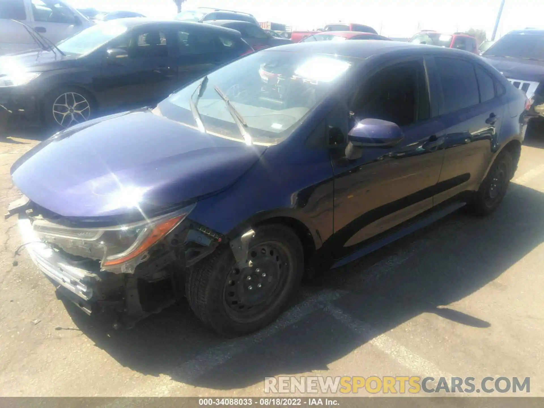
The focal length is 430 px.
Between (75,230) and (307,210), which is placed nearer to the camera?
(75,230)

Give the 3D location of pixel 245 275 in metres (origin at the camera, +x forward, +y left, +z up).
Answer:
(2.53, 0.15, -0.42)

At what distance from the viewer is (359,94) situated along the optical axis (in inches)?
115

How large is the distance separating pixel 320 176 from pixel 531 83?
682cm

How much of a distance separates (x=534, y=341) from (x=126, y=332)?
258 cm

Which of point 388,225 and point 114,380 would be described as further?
point 388,225

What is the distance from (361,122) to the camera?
2725 mm

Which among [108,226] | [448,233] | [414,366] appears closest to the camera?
[108,226]

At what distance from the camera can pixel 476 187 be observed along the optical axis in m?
4.19

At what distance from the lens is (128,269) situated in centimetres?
209

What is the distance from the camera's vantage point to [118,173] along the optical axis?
2338mm

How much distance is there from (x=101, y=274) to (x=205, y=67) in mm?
5667

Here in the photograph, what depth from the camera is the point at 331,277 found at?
337 centimetres

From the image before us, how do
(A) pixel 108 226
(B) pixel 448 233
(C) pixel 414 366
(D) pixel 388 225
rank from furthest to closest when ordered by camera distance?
(B) pixel 448 233
(D) pixel 388 225
(C) pixel 414 366
(A) pixel 108 226

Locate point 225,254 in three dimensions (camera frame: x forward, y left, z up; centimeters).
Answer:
(234, 25, -27)

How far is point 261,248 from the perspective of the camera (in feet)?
8.28

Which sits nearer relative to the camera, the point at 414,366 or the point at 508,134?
the point at 414,366

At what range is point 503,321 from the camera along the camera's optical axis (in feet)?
9.75

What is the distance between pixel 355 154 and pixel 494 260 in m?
1.89

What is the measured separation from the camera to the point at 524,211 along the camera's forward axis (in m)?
4.79

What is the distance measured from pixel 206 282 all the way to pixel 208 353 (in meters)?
0.48

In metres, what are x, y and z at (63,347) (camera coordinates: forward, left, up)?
(2.50, 1.20, -0.83)

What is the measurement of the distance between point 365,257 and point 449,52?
6.29ft
